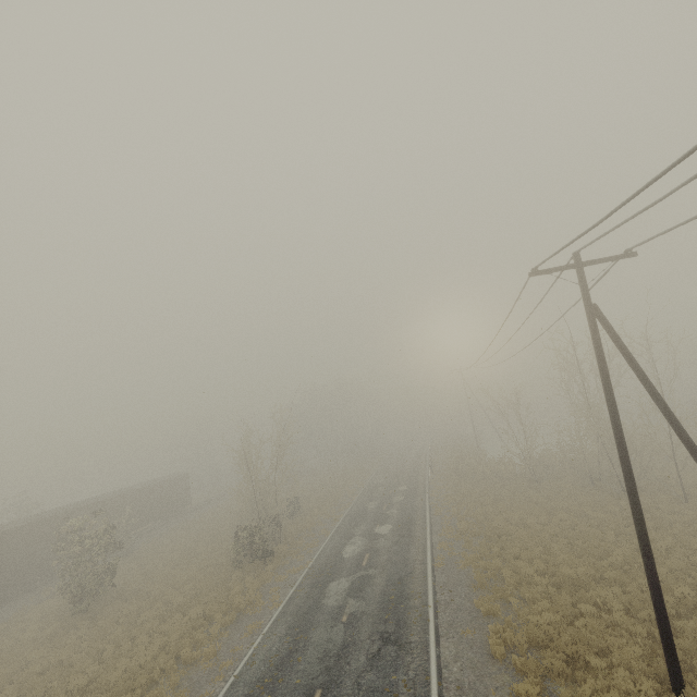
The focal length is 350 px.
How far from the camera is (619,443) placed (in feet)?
33.2

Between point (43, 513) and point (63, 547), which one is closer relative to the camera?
point (63, 547)

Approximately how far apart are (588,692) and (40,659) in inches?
890

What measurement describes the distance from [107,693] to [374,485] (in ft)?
96.2

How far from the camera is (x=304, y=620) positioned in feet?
50.2

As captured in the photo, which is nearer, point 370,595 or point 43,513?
point 370,595

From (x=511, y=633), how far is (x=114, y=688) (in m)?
14.6

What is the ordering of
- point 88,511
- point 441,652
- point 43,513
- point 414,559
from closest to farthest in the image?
point 441,652
point 414,559
point 43,513
point 88,511

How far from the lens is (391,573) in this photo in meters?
18.1

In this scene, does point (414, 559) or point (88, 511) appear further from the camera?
point (88, 511)

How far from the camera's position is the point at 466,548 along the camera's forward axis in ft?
65.0

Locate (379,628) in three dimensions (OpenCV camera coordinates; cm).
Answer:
(122, 1103, 1370)

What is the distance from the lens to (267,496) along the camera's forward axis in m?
26.9

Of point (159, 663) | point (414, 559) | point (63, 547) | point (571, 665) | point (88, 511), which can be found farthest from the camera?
point (88, 511)

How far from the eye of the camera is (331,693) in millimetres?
10938

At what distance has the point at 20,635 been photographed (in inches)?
755

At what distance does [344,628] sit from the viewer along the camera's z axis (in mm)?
14078

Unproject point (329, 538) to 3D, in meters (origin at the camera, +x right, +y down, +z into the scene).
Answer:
(-1.38, 13.79, 25.30)

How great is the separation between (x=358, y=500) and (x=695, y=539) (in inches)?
972

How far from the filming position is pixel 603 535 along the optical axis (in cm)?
1820
